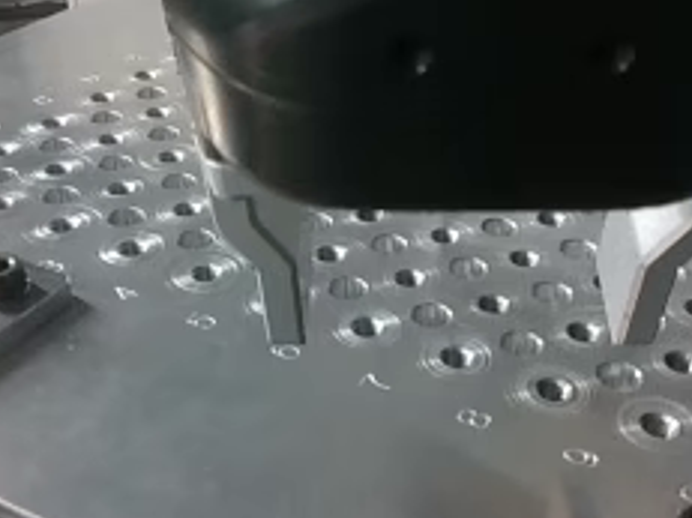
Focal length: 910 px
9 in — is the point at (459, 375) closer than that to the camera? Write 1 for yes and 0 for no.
1
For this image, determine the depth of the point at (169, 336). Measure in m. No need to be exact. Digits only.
0.18
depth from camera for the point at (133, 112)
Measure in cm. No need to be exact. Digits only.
27
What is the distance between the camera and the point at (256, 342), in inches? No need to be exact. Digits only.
7
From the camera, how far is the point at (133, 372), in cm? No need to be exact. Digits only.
17
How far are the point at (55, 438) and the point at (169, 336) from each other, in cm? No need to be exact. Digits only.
3
